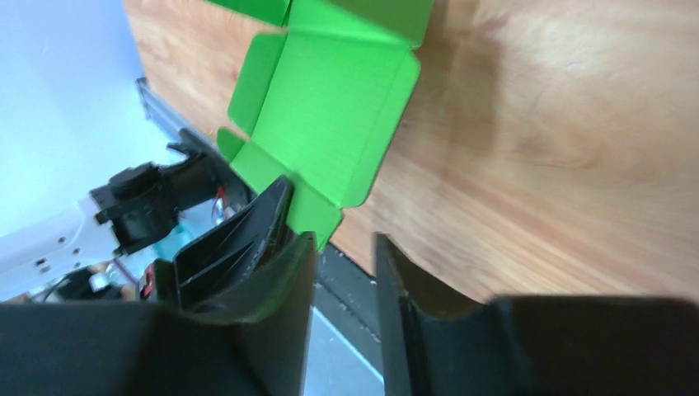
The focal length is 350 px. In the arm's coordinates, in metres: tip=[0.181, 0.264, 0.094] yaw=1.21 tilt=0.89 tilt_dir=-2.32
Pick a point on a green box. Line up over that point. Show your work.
Green box: pixel (328, 73)
Spot straight below the gripper: (450, 172)
Error right in the image ≈ -0.067 m
Error up in the image ≈ 0.046 m
Image right, in the arm's axes = (cos(yaw), sin(yaw)) = (cos(1.21), sin(1.21)) = (0.353, 0.936)
Image up, in the arm's axes = (-sin(yaw), cos(yaw)) = (-0.936, 0.353)
Move = error right × image right + error up × image up = -0.067 × (0.353, 0.936) + 0.046 × (-0.936, 0.353) = (-0.067, -0.046) m
Goal = tip + move = (0.181, 0.264) + (-0.067, -0.046) = (0.114, 0.218) m
Distance to move = √((-0.067)² + (-0.046)²) = 0.081 m
Lined up before the move (within 0.02 m)? 0.081 ≥ 0.02, so no
